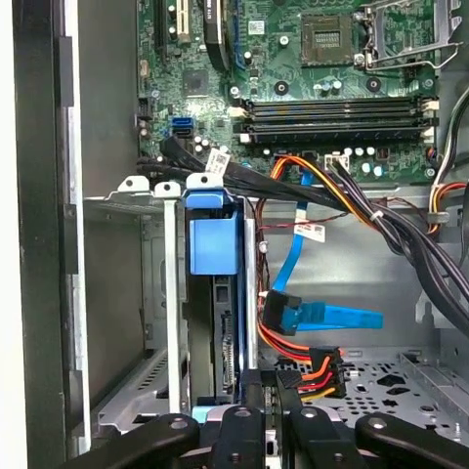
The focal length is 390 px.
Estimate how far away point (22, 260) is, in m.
0.17
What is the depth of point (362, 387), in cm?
27.6
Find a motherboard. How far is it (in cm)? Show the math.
Location: (260, 80)
Opposite edges: (139, 91), (436, 91)
Span in pixels = 436 - 139 = 297 px
Physical span ≈ 24.4 cm
Distance = focal length × physical span / span in pixels = 390 × 24.4 / 297 = 32.0 cm
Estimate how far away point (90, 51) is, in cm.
21.9
